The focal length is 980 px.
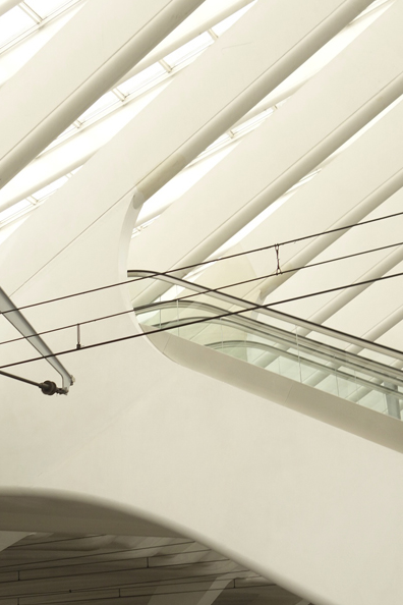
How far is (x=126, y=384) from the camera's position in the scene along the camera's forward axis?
11.8 metres

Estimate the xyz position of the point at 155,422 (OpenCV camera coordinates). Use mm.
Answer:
(-552, 1414, 11578)

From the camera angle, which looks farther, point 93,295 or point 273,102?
point 273,102

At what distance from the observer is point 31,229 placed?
13032mm

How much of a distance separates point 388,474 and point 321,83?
582 centimetres

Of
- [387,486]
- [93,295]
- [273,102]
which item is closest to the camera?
[387,486]

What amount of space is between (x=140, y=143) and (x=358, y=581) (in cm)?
578

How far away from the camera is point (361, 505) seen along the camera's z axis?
10552 mm

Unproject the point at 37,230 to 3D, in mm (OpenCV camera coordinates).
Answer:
(-2202, -962, 12969)

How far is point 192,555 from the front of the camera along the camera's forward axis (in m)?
20.4

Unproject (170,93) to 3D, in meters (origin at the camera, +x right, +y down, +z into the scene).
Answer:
(-0.39, -2.58, 12.05)

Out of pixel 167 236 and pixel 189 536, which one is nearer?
pixel 189 536

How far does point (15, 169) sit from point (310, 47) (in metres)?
3.71

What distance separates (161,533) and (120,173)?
5.76m

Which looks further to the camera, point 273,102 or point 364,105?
point 273,102

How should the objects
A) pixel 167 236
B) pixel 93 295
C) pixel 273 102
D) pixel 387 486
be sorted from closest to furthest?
pixel 387 486 < pixel 93 295 < pixel 167 236 < pixel 273 102

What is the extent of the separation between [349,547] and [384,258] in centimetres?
847

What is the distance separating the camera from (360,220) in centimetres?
1681

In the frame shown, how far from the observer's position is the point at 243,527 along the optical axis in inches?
428

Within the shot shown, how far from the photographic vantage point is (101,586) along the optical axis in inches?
959

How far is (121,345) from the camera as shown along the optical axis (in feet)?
39.3

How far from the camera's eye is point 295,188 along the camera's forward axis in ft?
69.9

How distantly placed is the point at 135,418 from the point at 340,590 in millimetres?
3025
